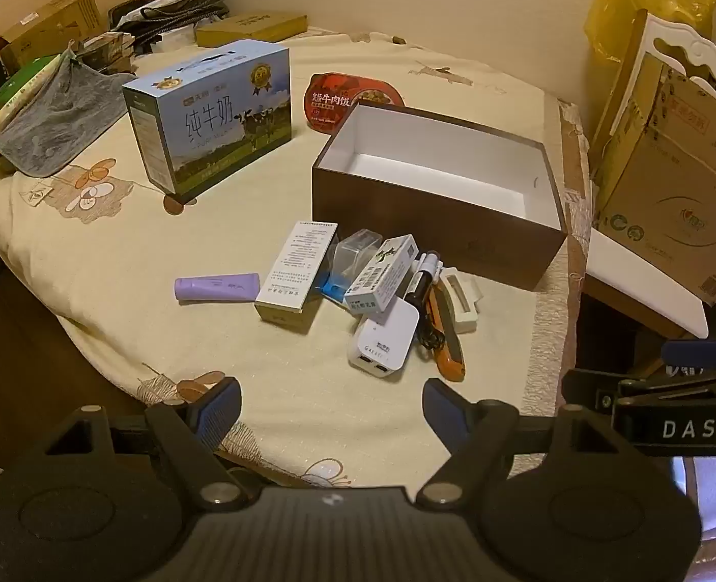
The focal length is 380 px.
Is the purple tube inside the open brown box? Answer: No, the purple tube is lying on the tablecloth.
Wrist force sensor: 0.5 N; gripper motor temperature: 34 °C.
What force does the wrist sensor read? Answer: 0.5 N
how far apart point (x=606, y=321) and the grey cloth at (x=53, y=121) Answer: 1741mm
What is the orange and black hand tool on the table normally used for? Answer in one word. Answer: Cutting
What distance is the white USB charger at (x=384, y=342) from the camera at? Answer: 407mm
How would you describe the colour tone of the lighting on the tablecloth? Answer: Warm and yellowish
Which is nearer to us in this shot, the blue milk carton at (x=210, y=121) or point (x=491, y=107)? Answer: the blue milk carton at (x=210, y=121)
